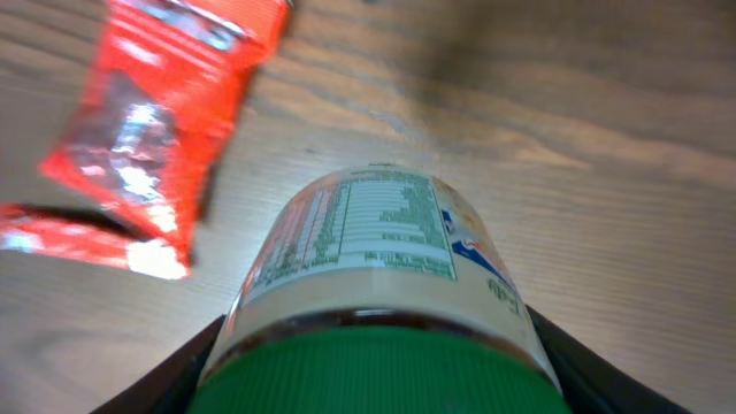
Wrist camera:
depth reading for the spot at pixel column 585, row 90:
199 millimeters
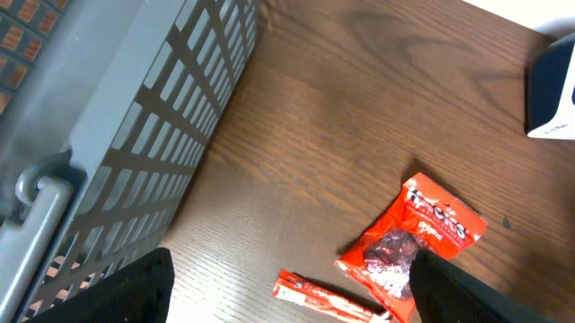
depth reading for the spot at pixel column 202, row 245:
370 millimeters
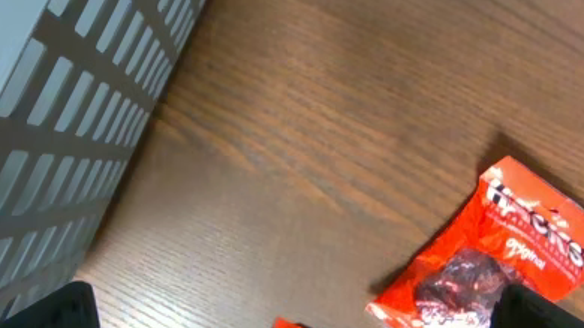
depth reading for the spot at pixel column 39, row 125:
175 millimeters
